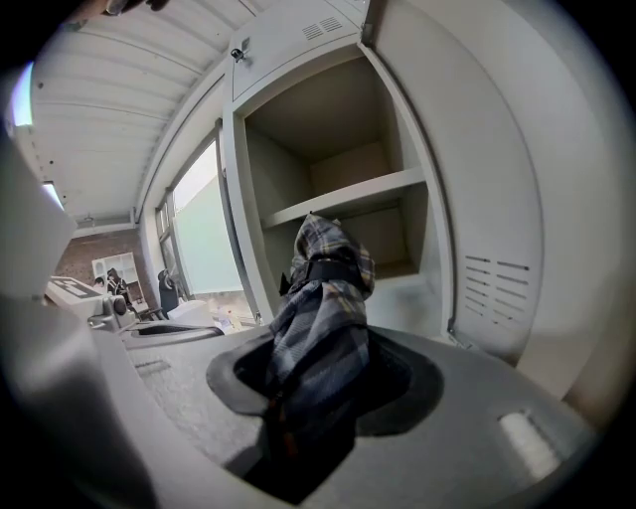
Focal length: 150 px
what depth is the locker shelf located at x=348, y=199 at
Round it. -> It's about 0.22 m away.
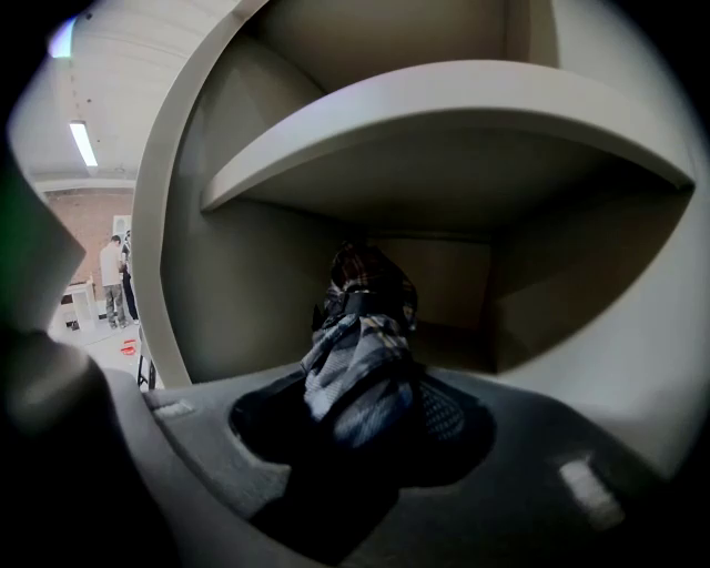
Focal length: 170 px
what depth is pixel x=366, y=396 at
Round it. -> It's about 0.08 m away.
